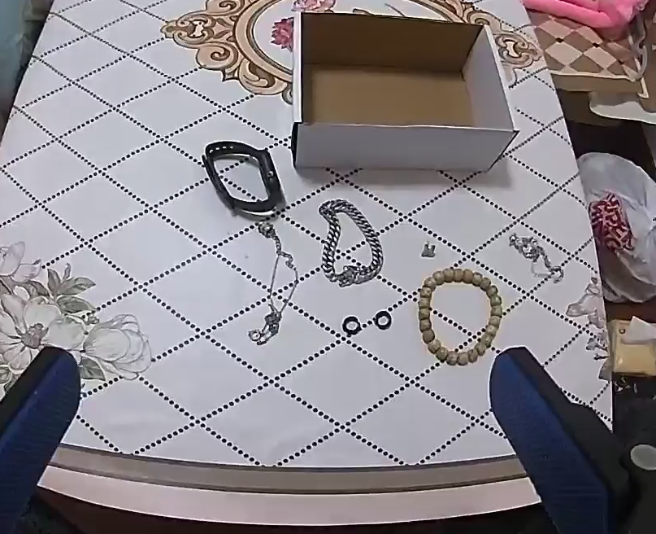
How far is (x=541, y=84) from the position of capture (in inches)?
18.88

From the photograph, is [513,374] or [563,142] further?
[563,142]

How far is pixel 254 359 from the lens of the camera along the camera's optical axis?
1.215 feet

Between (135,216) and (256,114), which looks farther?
(256,114)

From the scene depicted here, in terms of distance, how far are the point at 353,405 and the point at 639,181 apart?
76.4 centimetres

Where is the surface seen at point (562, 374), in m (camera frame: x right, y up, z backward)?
(0.199, -0.095, -0.387)

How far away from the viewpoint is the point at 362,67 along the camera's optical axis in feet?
1.504

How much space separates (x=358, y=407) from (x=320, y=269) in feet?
0.369

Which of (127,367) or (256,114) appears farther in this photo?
(256,114)

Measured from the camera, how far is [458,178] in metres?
0.434

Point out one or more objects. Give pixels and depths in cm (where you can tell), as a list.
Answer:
- black watch band (244,177)
- cardboard box (405,96): 45.2 cm
- heavy silver chain (348,252)
- table (132,409): 34.8 cm
- tiny charm (429,251): 41.0 cm
- thin pendant necklace (279,283)

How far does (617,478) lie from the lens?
70 mm

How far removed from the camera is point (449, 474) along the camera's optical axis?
35.7 centimetres

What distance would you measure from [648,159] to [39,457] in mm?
1168

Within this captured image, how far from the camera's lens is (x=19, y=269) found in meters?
0.368

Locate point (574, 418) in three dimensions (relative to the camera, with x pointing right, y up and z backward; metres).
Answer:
(0.048, -0.030, -0.086)

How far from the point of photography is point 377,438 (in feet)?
1.186

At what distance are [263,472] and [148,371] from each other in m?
0.115
